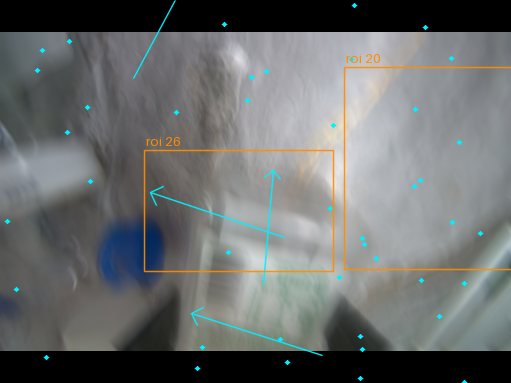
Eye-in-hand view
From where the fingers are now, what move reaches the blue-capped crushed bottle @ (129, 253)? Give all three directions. In the tool frame, the blue-capped crushed bottle @ (129, 253) is offset from the fingertips by 5.9 cm left, 2.4 cm up and 0.7 cm forward.
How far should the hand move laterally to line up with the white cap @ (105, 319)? The lateral offset of the white cap @ (105, 319) from the gripper fingertips is 8.1 cm left.
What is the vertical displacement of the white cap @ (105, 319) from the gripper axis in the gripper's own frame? In the gripper's frame, the white cap @ (105, 319) sits relative to its pointing line, up or down, at 1.6 cm down.
